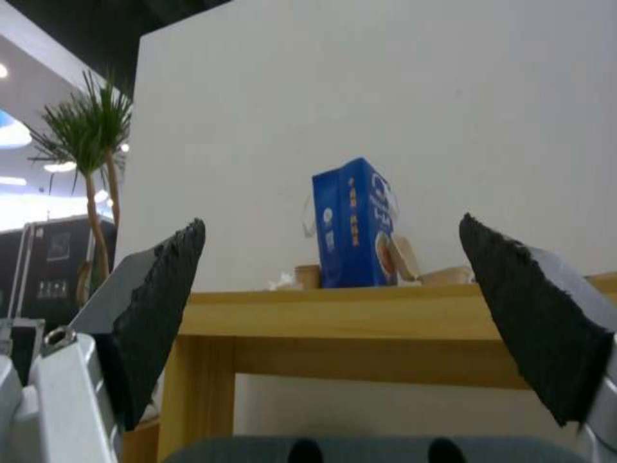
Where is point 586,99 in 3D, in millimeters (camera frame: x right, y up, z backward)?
(1009, 365, -1152)

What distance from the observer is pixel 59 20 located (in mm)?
4187

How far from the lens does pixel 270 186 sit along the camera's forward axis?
1549 mm

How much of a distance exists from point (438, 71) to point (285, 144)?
73.9cm

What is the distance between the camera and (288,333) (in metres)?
0.933

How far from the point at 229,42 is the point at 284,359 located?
1.415 m

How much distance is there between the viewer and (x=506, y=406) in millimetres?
1098

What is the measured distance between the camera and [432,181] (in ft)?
4.239

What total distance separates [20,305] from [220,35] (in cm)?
231.9

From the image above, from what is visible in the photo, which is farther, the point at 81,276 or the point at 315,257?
the point at 81,276

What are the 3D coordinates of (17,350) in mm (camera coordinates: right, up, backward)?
(-1677, -505, -1785)

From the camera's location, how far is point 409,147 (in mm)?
1354

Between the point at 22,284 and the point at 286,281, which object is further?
the point at 22,284

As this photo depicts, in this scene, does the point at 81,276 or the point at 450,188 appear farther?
the point at 81,276

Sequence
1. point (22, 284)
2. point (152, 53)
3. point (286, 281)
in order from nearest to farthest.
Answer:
point (286, 281) < point (152, 53) < point (22, 284)

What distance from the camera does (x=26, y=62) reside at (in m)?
3.971

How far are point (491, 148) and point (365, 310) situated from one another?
0.780 m

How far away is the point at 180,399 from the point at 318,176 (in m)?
0.721

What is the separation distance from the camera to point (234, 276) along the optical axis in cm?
151.6

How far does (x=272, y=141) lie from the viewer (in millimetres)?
1601

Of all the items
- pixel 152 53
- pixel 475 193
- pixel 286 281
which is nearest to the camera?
pixel 286 281

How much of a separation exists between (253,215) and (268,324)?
2.186ft

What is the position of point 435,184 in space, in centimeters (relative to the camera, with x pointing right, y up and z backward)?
(51.0, 14.6, -128.5)
